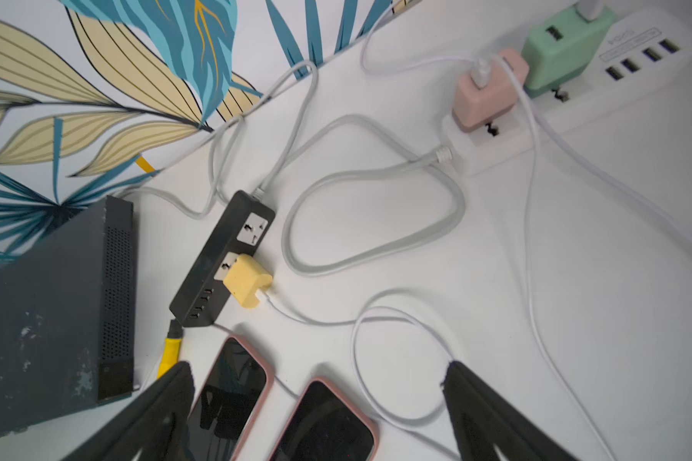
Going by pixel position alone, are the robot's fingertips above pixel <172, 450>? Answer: Yes.
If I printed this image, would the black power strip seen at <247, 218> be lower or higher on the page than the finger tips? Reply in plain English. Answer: The black power strip seen at <247, 218> is higher in the image.
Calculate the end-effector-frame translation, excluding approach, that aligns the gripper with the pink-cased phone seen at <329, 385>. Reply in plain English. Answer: 0 inches to the right and 6 inches down should do it.
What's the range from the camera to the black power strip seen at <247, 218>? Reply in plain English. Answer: It's about 12 inches away.
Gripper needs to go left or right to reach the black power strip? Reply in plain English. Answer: Confirmed: left.
